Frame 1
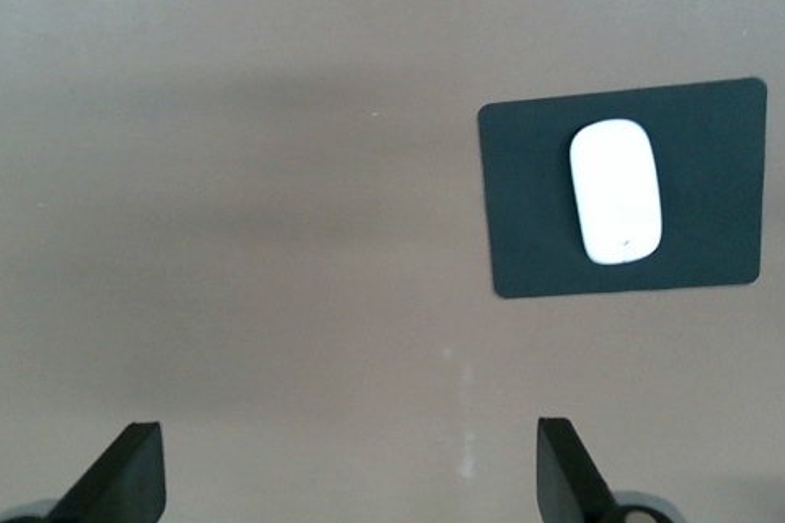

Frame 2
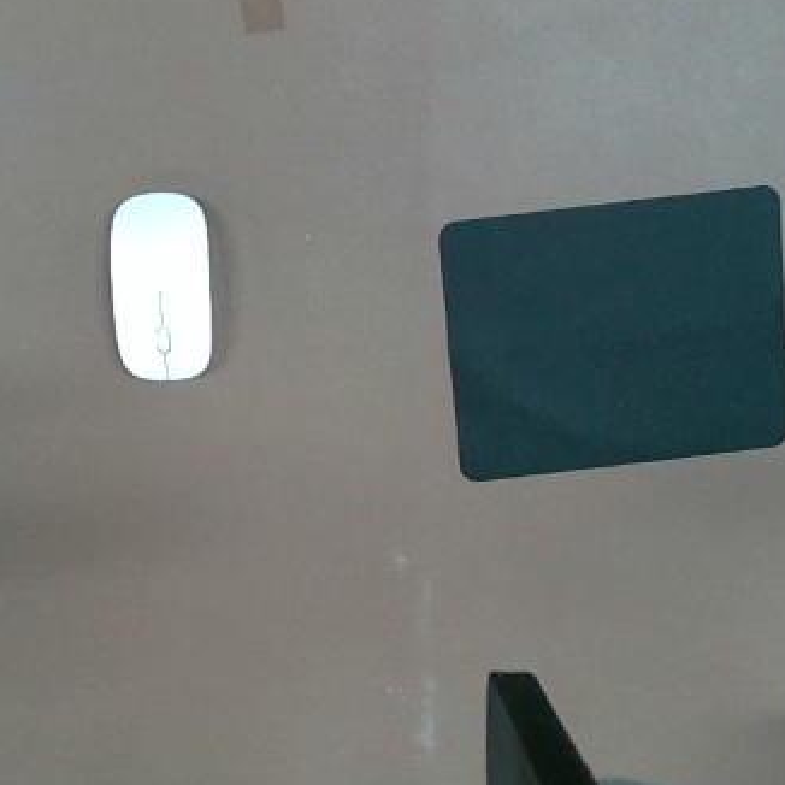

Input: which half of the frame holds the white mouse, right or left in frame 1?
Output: Right.
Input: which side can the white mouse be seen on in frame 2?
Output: Left.
